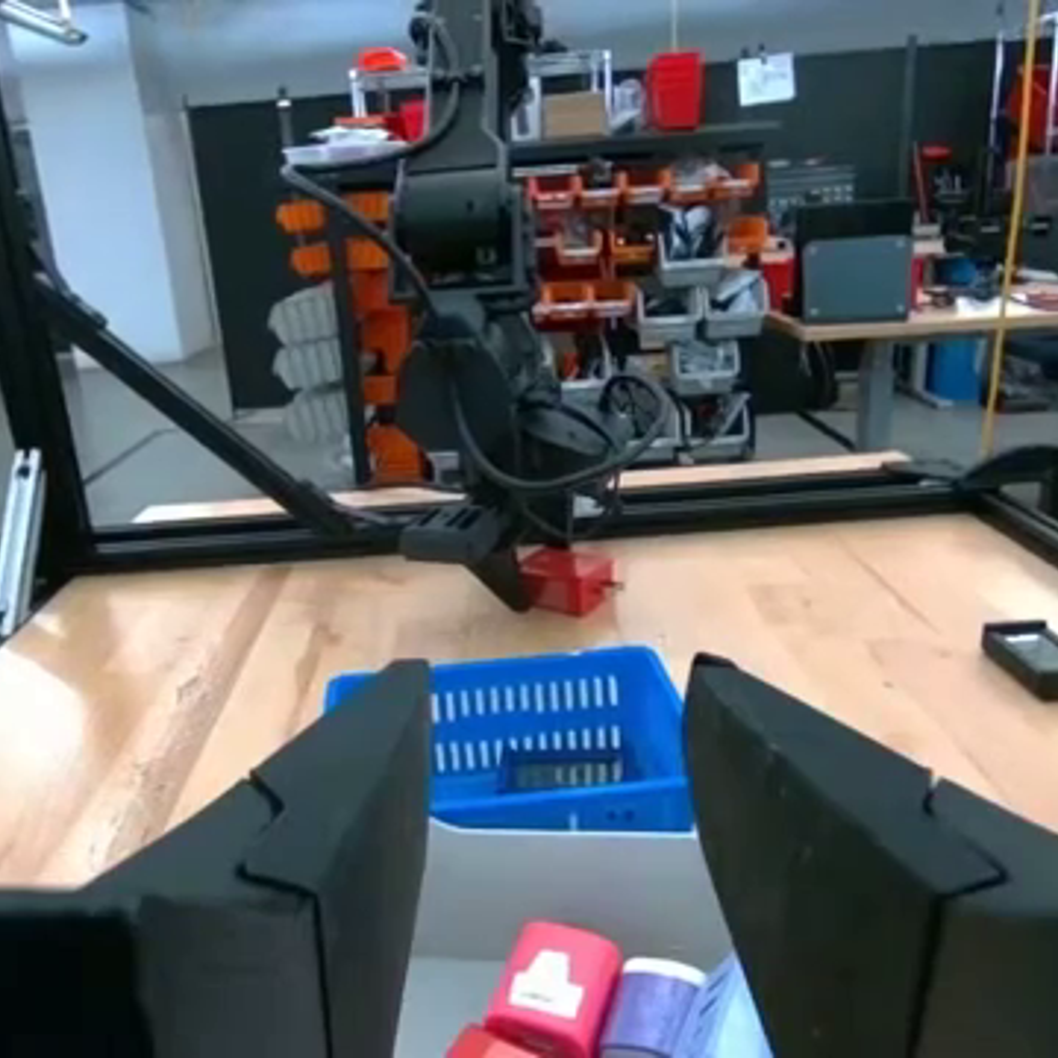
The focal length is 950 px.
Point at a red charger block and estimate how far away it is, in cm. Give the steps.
Position in the image: (553, 997)
Edges: (502, 973), (606, 1006)
Size in the image = sqrt((606 - 502)**2 + (1006 - 973)**2) = 109 px
Actual size ~ 3.3 cm
Depth = focal length * actual size / size in the image = 950 * 3.3 / 109 = 28.8 cm
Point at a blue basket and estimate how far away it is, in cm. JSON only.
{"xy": [592, 700], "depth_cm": 43.9}
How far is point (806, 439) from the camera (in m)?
3.586
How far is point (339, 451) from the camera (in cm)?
289.1
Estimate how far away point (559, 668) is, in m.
0.438
